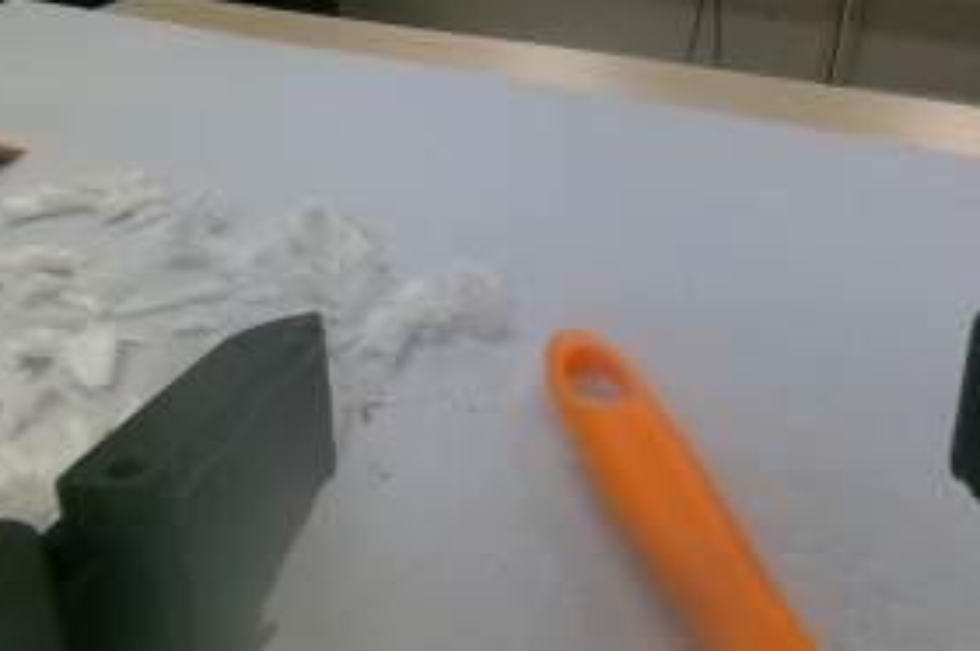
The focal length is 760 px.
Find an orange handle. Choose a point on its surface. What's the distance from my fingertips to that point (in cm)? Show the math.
Where the fingertips would meet: at (636, 344), depth ≈ 11.2 cm
Orange handle: at (645, 470), depth ≈ 18.2 cm
Forward = object depth − fingertip depth = 18.2 − 11.2 = 7.0 cm
Right of the fingertips ≈ 0.8 cm
Down from the fingertips ≈ 3.4 cm
Straight-line distance = √(forward² + right² + down²) = √(7.0² + 0.8² + 3.4²) = 7.8 cm
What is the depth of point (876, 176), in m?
0.314
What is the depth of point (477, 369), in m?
0.227
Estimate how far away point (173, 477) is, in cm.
6.1
